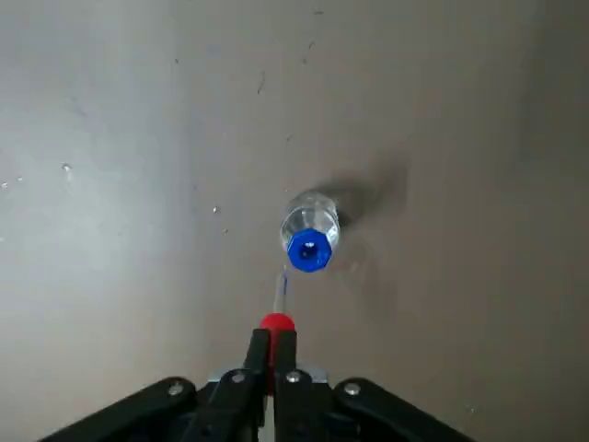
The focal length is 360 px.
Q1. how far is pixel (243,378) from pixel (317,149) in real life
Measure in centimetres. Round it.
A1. approximately 29 centimeters

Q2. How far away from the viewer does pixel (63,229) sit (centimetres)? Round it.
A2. approximately 41 centimeters

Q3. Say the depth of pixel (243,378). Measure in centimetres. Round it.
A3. approximately 11 centimeters

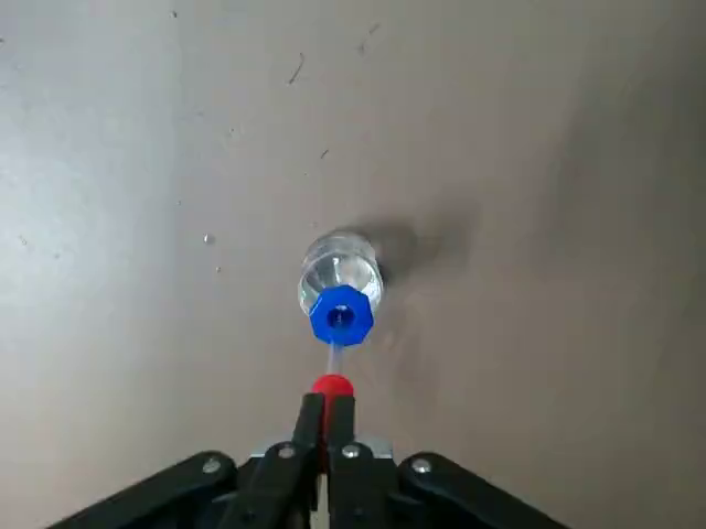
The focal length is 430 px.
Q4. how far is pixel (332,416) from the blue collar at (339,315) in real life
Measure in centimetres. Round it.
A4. approximately 12 centimeters

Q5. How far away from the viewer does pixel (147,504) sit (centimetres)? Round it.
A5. approximately 9 centimeters

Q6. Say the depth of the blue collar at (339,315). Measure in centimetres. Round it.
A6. approximately 25 centimeters

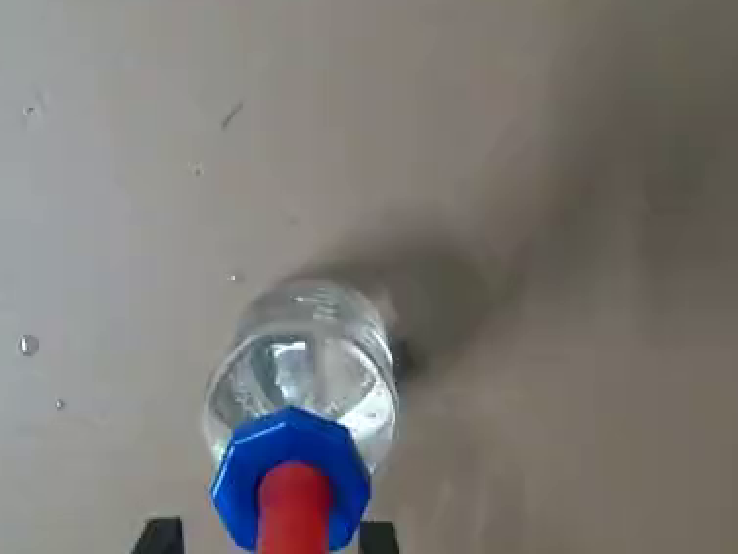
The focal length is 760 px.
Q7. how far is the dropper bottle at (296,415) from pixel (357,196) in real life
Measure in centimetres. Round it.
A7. approximately 11 centimeters

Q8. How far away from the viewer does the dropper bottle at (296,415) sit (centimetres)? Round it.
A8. approximately 17 centimeters

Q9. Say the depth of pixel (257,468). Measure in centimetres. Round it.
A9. approximately 17 centimeters

